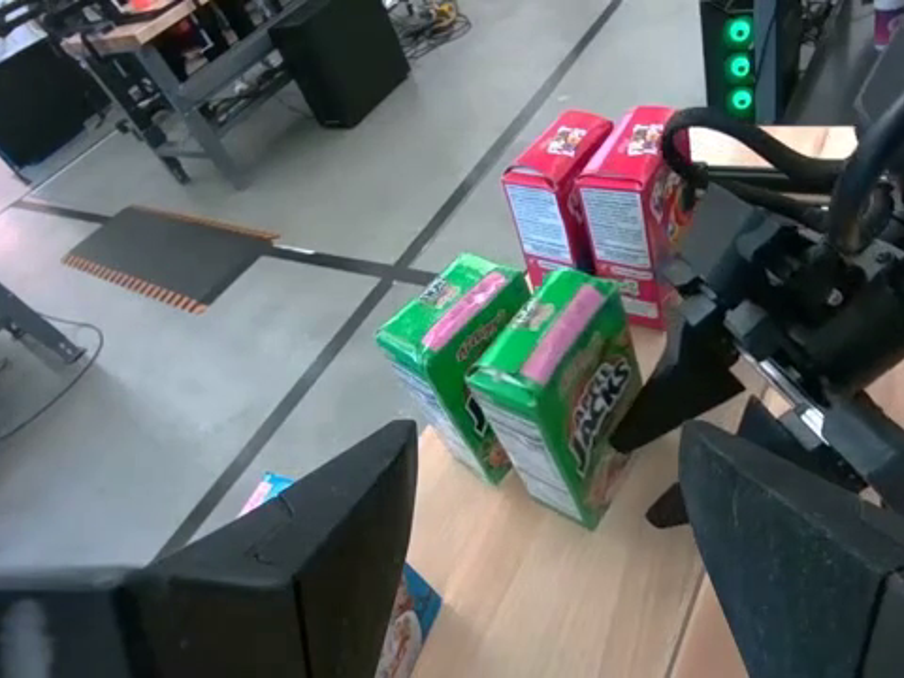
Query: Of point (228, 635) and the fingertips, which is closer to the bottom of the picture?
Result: Point (228, 635) is nearer the bottom of the picture than the fingertips.
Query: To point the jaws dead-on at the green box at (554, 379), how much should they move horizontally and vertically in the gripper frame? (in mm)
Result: You'd move 12 mm right and 46 mm down.
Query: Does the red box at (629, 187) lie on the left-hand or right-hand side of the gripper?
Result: Right!
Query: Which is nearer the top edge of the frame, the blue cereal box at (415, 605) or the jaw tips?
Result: The jaw tips are nearer the top of the frame than the blue cereal box at (415, 605).
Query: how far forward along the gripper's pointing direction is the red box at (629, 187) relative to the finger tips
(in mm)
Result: 243 mm in the pointing direction.
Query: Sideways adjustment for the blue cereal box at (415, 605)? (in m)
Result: Roughly 0.05 m left.
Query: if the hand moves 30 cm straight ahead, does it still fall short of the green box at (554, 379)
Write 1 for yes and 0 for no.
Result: 0
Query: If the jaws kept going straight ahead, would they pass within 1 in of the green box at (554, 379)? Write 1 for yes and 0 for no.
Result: 0
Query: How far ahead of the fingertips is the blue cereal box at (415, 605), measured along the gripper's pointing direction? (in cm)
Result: 15 cm.
